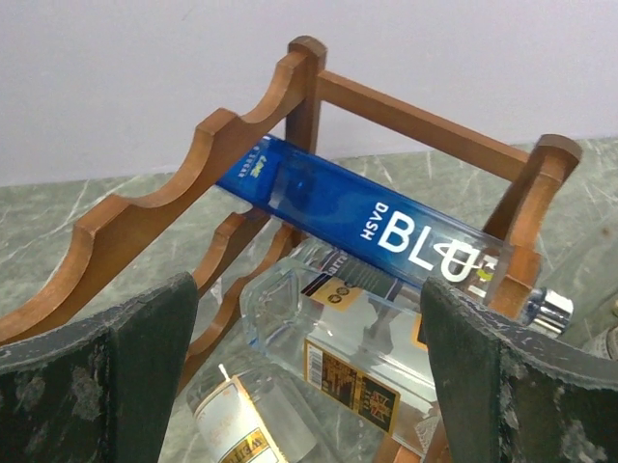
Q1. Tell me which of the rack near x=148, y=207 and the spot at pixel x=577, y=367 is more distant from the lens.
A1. rack near x=148, y=207

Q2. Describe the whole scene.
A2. A wooden rack with wavy rails stands on a grey-green, marbled surface in front of a plain pale wall. It holds bottles, including a blue one and clear ones with black and orange labels. Two dark gripper fingers reach in from the bottom of the view.

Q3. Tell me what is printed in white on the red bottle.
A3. The bottle is blue, not red; its large white lettering starts with "BL".

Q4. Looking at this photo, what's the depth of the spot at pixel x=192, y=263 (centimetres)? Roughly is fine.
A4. 51

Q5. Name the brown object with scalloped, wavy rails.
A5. It is a wooden bottle rack.

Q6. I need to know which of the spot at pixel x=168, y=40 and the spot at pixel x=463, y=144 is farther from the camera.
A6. spot at pixel x=168, y=40

